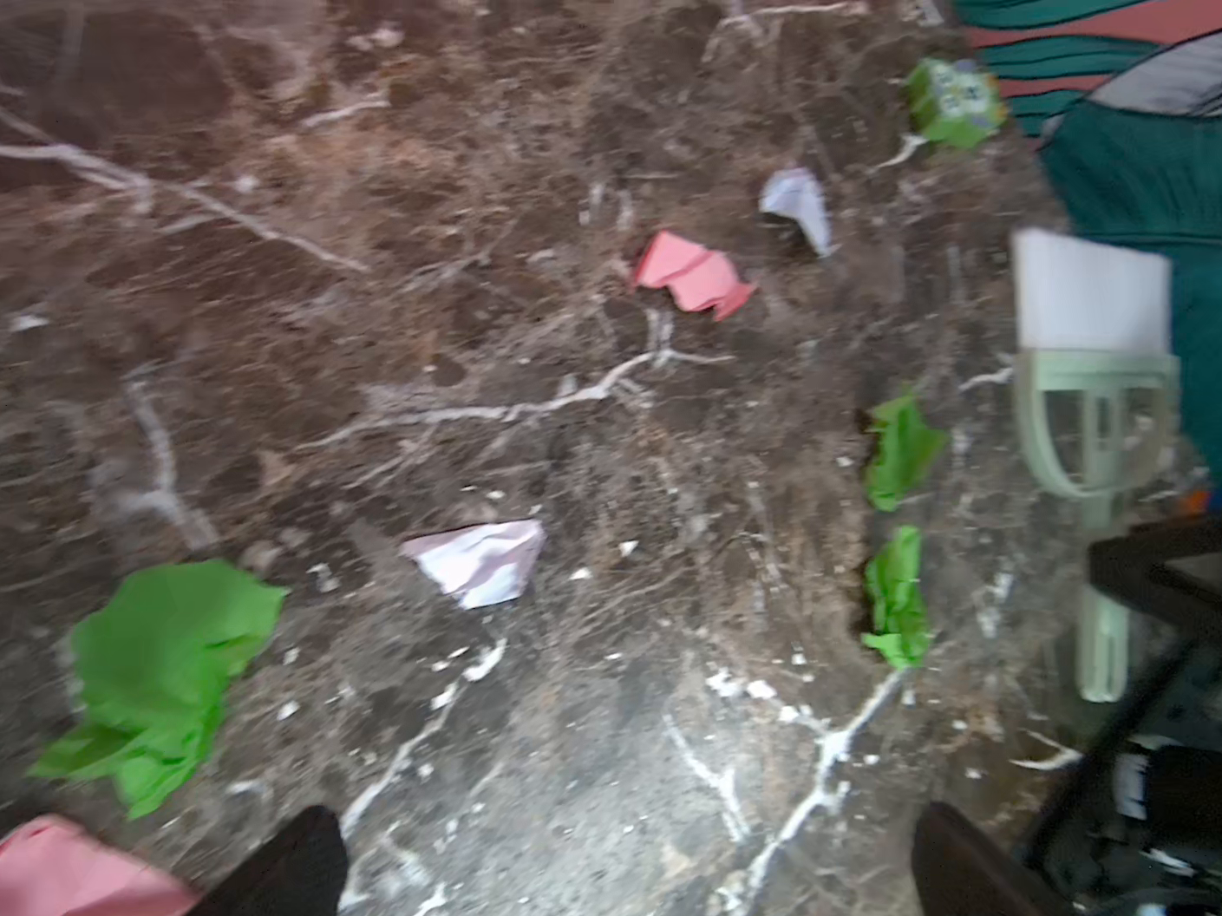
Query: Which of the pink scrap located at (681, 265) or the green scrap located at (184, 623) would come nearer the other if slid rightward in the camera's view?
Result: the green scrap
Query: From the camera's view, which of left or right makes the statement 'the pink scrap located at (681, 265) lies to the ___ of the green scrap located at (184, 623)' untrue?
Result: left
Query: If the two objects were actually the same size, which would look bigger in the image, the green scrap located at (184, 623) or the pink scrap located at (681, 265)?
Result: the green scrap
Query: Tearing strips off a print of this image starting at its bottom, which of the pink scrap located at (681, 265) or the green scrap located at (184, 623) is torn away first?
Result: the green scrap
Query: If the green scrap located at (184, 623) and the white scrap located at (791, 197) were towed in a line straight toward the camera, would the white scrap located at (791, 197) be in front?
Result: no
